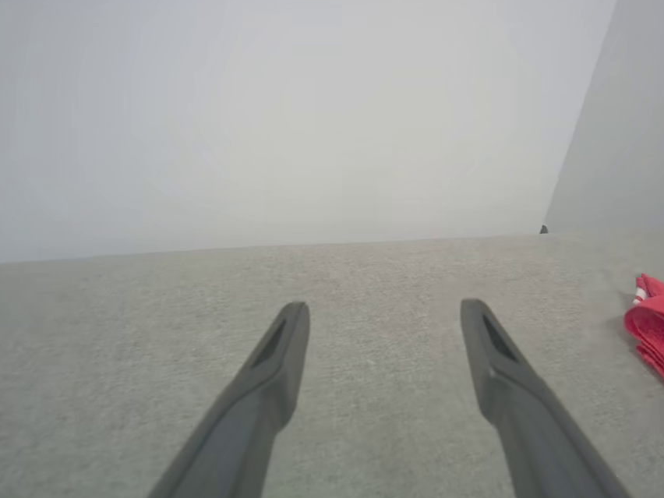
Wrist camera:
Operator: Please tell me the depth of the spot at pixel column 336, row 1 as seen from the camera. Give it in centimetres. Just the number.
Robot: 42.9
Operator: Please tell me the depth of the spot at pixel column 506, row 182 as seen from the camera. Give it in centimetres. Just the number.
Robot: 58.6
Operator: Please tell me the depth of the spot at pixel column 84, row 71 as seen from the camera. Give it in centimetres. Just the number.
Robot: 42.9
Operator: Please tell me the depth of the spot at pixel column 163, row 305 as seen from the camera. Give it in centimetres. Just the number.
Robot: 27.6
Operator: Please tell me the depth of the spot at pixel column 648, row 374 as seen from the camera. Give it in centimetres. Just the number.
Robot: 20.2
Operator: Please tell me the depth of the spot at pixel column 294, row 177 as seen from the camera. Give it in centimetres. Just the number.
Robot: 52.3
